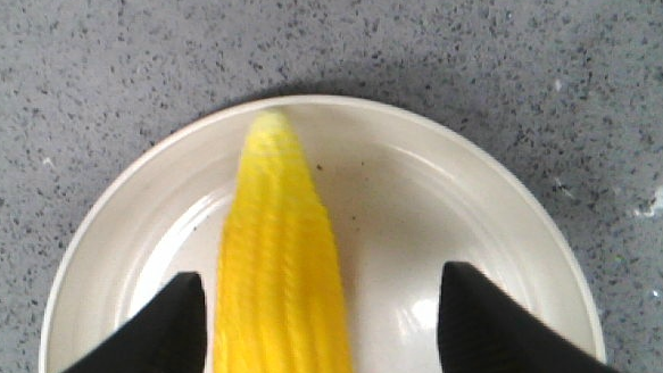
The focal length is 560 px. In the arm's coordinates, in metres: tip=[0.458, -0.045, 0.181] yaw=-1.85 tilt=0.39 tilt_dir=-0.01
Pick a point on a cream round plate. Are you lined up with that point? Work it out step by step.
Cream round plate: at (416, 198)
Spot straight below the gripper: (341, 251)
Offset right in the image ≈ 0.027 m
Offset up in the image ≈ 0.018 m
Image right, in the arm's axes = (cos(yaw), sin(yaw)) = (cos(-1.85), sin(-1.85)) = (-0.276, -0.961)
Image up, in the arm's axes = (-sin(yaw), cos(yaw)) = (0.961, -0.276)
Move = offset right * image right + offset up * image up = 0.027 * (-0.276, -0.961) + 0.018 * (0.961, -0.276) = (0.010, -0.031) m
New position = tip + move = (0.458, -0.045) + (0.010, -0.031) = (0.468, -0.076) m
Distance to move = sqrt(0.010^2 + (-0.031)^2) = 0.033 m
Lined up (within 0.02 m)? 0.033 >= 0.02, so no
